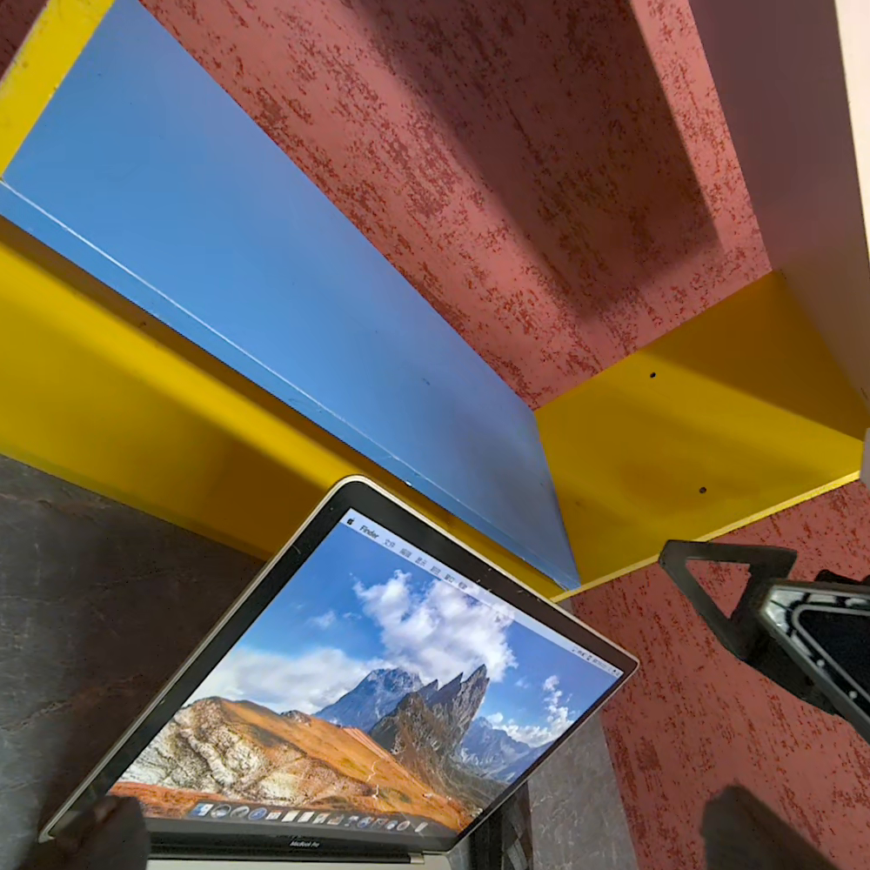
> Camera view: the laptop left or right of the gripper? Tell me briefly.
Looks like left.
> Along the gripper's axis, how far is the laptop ahead of the jaws? Tell me briefly.
Roughly 163mm ahead of the tips.
